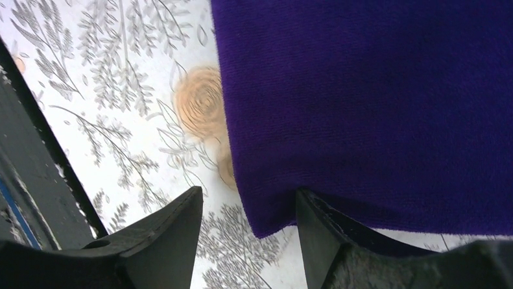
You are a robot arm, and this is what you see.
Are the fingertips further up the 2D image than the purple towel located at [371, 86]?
no
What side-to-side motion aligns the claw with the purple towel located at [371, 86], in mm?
57 mm to the right
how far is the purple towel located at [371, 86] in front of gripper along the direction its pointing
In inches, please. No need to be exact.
1 in
